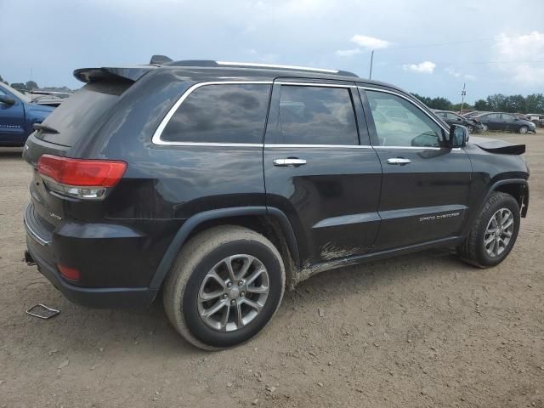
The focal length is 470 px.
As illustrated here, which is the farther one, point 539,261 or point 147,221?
point 539,261

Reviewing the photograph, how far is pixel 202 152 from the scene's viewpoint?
2789 millimetres

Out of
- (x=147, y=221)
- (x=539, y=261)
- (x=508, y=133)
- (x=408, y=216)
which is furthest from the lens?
(x=508, y=133)

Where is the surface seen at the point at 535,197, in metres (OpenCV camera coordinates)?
(4.64, -0.11, 8.24)

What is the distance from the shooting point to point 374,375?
2.83 meters

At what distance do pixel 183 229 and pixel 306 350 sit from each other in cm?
116

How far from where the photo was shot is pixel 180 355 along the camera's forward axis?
9.80ft

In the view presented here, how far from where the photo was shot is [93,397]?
101 inches

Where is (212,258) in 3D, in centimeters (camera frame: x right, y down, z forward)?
(-36, 33, 282)

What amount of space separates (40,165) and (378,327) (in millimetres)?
2500

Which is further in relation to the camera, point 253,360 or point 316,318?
point 316,318

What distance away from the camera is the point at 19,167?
9156 mm

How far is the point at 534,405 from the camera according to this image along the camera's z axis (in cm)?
262

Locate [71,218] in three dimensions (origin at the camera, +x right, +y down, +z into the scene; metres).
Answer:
(-1.09, 0.08, 2.54)

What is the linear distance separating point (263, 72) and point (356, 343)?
1946 millimetres

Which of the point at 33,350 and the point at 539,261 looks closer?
the point at 33,350

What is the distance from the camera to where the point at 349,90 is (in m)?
3.56

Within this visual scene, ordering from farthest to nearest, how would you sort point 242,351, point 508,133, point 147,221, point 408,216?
1. point 508,133
2. point 408,216
3. point 242,351
4. point 147,221

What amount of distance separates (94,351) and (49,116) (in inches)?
64.8

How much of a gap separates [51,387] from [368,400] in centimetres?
178

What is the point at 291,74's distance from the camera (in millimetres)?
3279

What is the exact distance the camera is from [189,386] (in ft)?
8.82

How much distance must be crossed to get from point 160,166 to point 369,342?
183 cm
